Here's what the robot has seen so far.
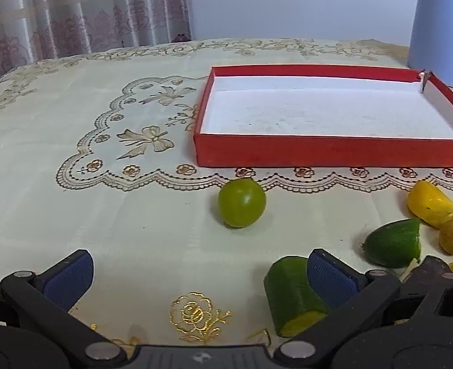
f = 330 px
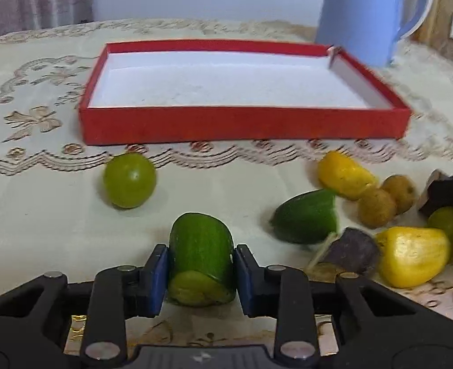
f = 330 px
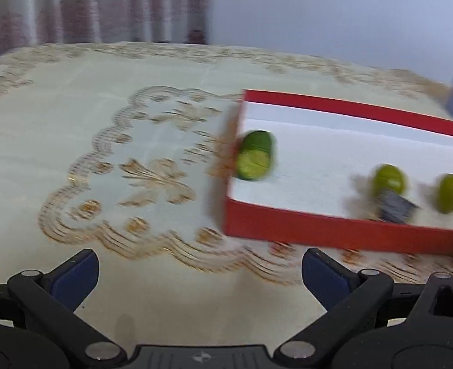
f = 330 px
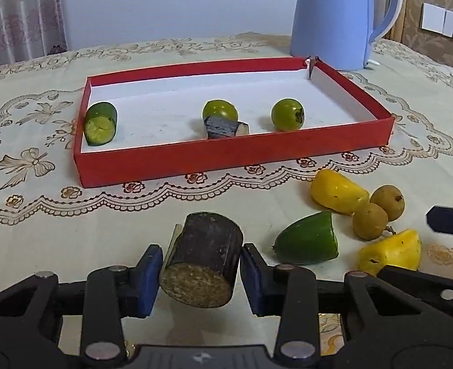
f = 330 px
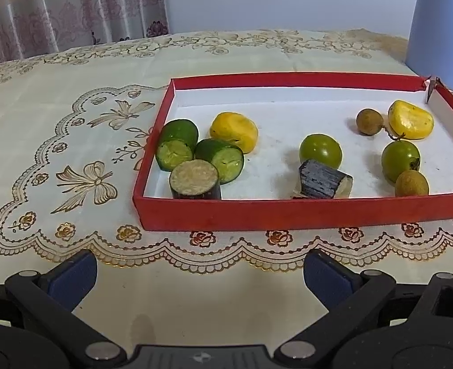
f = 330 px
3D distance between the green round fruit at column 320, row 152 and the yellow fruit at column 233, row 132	76 millimetres
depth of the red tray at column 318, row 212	211 millimetres
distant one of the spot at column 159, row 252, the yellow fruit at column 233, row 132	the yellow fruit at column 233, row 132
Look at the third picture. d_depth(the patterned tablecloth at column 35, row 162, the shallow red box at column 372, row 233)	71 millimetres
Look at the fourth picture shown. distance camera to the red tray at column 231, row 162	283 millimetres
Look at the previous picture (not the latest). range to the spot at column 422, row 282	141 millimetres
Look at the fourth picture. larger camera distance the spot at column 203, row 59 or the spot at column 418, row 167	the spot at column 203, row 59
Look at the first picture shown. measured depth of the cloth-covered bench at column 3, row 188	286 millimetres
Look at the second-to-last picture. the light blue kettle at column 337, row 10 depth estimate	491 millimetres
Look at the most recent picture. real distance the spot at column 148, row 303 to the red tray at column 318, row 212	121 millimetres
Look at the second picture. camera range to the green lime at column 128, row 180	194 millimetres
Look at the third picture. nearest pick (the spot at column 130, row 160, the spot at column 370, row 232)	the spot at column 370, row 232
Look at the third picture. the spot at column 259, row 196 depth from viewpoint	268 millimetres
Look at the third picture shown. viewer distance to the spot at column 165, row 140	326 millimetres
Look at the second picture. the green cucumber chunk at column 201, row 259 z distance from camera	135 millimetres
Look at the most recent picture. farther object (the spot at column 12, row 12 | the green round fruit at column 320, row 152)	the spot at column 12, row 12
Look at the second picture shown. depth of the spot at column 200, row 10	1168 millimetres
